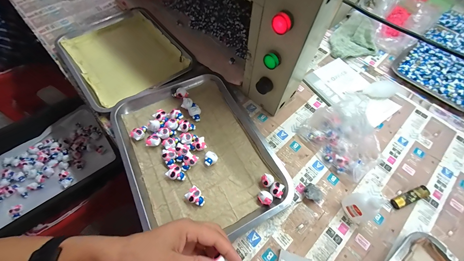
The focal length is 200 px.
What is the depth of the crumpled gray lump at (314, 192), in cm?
37.3
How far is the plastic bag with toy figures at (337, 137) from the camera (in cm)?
39.1
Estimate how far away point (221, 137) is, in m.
0.39
